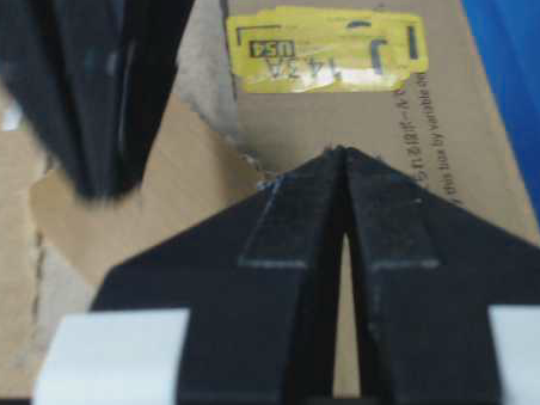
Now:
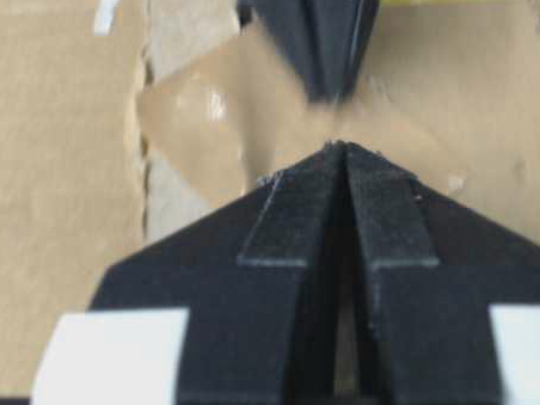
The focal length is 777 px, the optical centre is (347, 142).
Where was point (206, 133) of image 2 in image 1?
[95, 223]
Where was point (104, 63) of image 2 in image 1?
[7, 161]
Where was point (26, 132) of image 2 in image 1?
out of view
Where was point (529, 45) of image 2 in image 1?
[395, 137]
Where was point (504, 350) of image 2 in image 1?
on the gripper
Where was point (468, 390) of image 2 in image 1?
on the gripper
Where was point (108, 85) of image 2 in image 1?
[9, 181]
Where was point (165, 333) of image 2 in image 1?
on the gripper
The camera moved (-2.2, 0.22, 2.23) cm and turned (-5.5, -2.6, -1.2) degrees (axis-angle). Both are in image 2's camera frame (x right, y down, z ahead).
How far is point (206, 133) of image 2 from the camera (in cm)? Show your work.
Same point in image 1: (95, 223)
Lens distortion: small
Corrected for the turn = (95, 223) rotated by (5.5, 2.6, 1.2) degrees = (134, 143)
Shift in x = 134 - 206 = -72 px
Pixels from centre = 134 - 347 = -213 px
Depth = (focal length * move right - pixels from centre * move ahead) / shift = (777 * (-2.2) - (-213) * 2.23) / (-72) = (-1709.4 - (-474.99)) / (-72) = -1234.41 / (-72) = 17.1 cm
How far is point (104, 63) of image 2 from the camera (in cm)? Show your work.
Same point in image 1: (7, 161)
Lens distortion: small
Corrected for the turn = (7, 161) rotated by (5.5, 2.6, 1.2) degrees = (48, 80)
Shift in x = 48 - 104 = -56 px
Pixels from centre = 48 - 347 = -299 px
Depth = (focal length * move right - pixels from centre * move ahead) / shift = (777 * (-2.2) - (-299) * 2.23) / (-56) = (-1709.4 - (-666.77)) / (-56) = -1042.63 / (-56) = 18.6 cm
